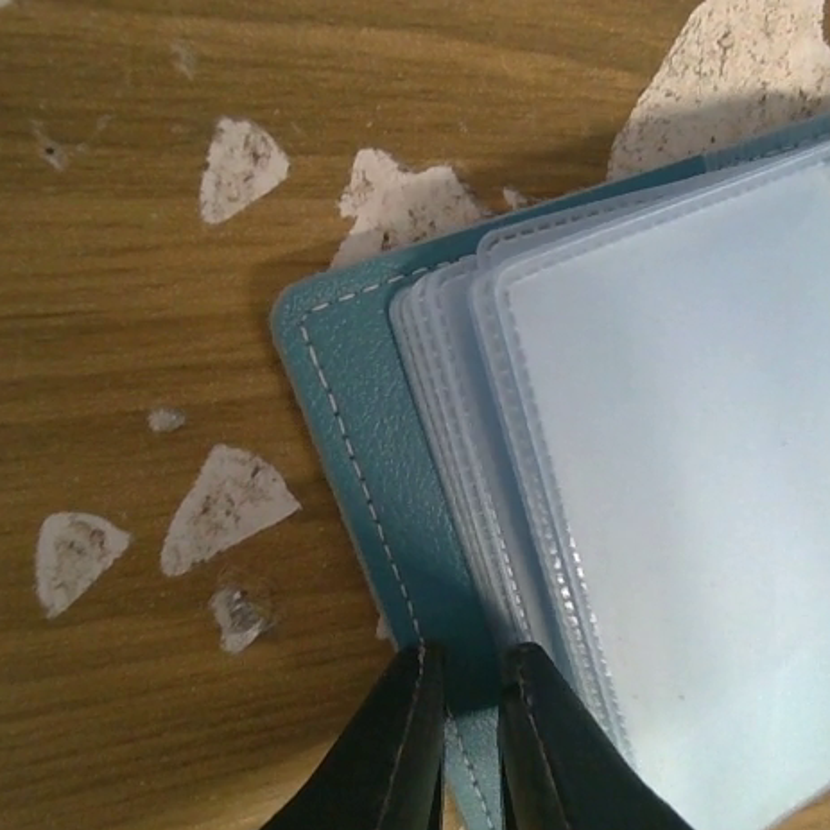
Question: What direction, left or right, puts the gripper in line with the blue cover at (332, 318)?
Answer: In this image, the blue cover sits on the gripper's left.

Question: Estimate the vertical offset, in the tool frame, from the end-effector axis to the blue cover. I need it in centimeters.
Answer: In the wrist view, the vertical jog that puts the tool tip in line with the blue cover is 4.9 centimeters up.

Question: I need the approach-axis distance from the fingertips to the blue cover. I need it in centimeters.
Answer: In the gripper's forward direction, the gap from the tips to the blue cover measures 0.8 centimeters.

